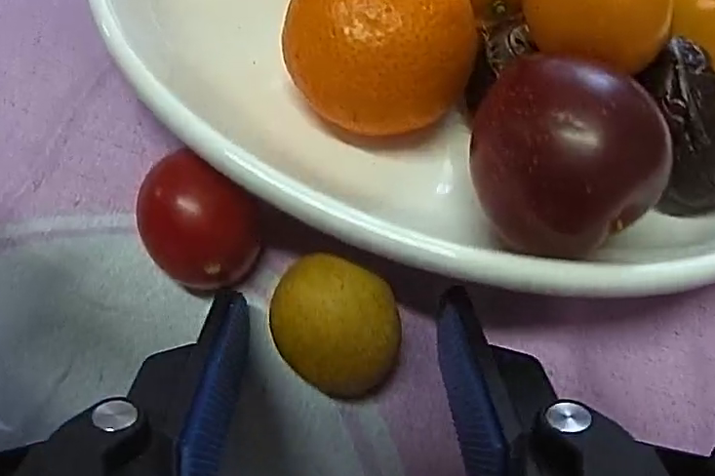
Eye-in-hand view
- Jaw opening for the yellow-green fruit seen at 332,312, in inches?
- Approximately 1.0 in.
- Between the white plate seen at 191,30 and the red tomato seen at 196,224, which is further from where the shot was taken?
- The white plate.
